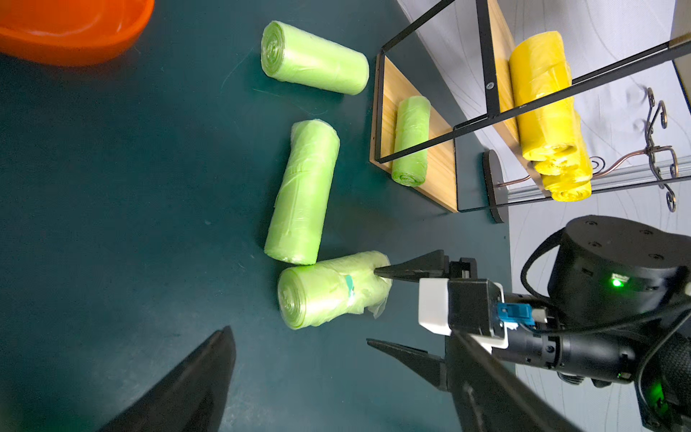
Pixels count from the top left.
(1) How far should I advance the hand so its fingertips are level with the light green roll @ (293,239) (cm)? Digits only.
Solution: 12
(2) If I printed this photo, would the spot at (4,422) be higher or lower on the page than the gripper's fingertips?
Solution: lower
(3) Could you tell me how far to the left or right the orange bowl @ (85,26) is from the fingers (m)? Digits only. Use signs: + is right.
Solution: -0.17
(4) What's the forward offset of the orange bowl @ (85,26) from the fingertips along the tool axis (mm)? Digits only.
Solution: 137
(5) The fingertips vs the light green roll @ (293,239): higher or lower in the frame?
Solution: lower
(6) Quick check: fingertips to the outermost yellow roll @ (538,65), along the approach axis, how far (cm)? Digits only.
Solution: 25
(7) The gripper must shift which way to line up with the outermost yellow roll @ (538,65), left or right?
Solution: right
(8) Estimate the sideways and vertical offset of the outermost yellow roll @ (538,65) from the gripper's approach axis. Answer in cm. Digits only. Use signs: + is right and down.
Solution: (22, -10)
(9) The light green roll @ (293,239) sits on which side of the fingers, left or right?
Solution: left
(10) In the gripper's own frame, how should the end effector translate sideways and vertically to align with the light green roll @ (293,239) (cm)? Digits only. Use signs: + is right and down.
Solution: (-4, 3)
